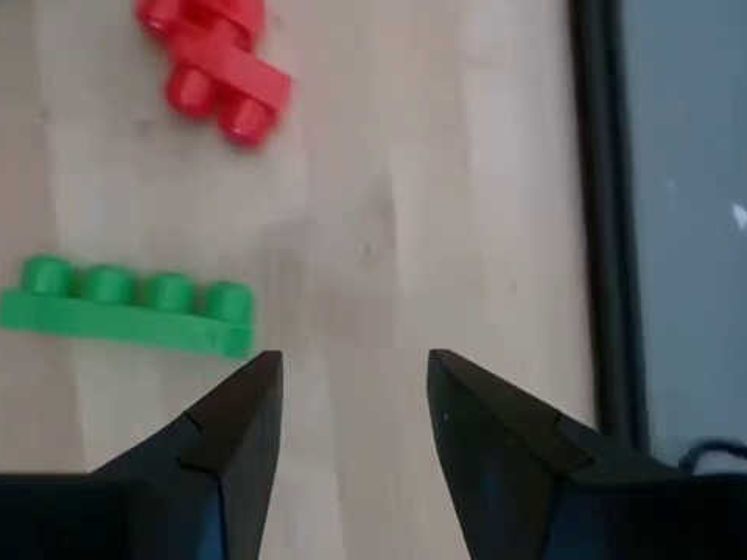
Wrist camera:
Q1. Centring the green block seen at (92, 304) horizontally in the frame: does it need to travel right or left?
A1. Right

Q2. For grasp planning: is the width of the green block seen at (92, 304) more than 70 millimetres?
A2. No

